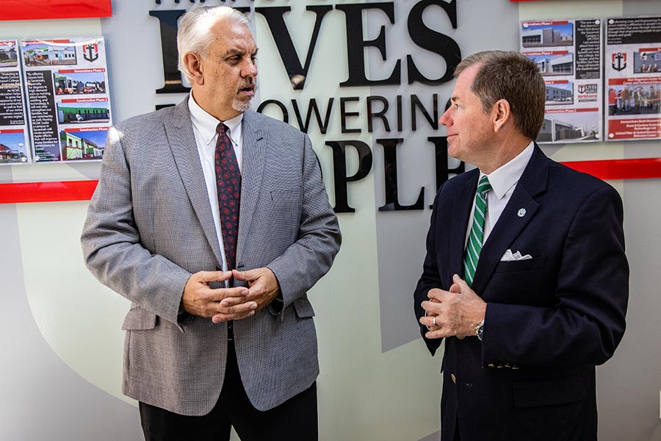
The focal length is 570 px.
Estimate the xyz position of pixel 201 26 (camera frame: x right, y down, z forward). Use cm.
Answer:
(-41, -61, 179)

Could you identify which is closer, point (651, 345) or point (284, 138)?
point (284, 138)

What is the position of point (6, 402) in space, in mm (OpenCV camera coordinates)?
(-1477, 830, 2598)

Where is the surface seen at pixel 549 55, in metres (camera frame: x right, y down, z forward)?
(0.95, -0.71, 2.45)

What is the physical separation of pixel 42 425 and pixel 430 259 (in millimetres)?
1979

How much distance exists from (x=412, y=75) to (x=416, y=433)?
165cm

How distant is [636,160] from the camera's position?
2.54 meters

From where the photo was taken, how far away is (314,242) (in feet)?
6.09

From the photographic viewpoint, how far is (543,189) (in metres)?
1.54

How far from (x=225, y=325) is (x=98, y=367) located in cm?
116

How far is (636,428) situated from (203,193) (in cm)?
233

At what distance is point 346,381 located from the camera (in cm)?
264

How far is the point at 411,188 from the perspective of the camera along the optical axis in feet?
8.33

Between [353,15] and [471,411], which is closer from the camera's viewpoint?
[471,411]

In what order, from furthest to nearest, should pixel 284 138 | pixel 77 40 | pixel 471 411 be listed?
pixel 77 40 > pixel 284 138 > pixel 471 411

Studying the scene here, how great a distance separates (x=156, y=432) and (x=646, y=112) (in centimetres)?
237

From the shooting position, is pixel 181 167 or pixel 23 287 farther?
pixel 23 287

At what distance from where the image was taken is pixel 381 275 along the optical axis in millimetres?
2590

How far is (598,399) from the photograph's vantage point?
8.82 feet

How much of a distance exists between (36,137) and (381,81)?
1506mm

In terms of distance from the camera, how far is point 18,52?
7.87ft

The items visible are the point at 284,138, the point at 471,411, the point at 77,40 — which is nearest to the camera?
the point at 471,411

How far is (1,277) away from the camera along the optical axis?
2.53 m
